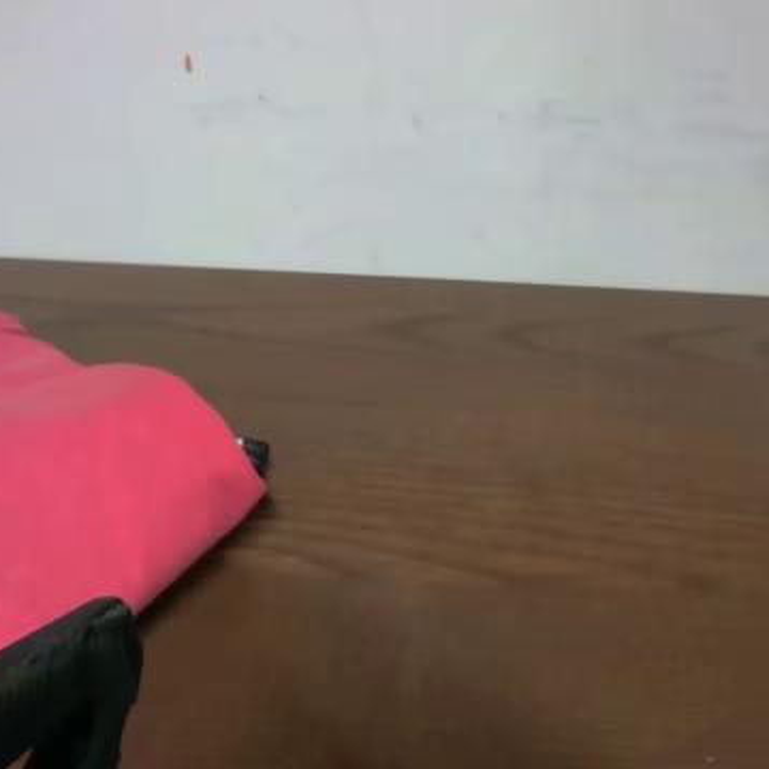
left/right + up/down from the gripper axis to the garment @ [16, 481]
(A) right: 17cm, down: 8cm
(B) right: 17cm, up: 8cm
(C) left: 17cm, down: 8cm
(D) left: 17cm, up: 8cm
(C) left: 17cm, down: 8cm
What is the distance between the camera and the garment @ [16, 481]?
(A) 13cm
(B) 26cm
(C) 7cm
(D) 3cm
(B) 26cm
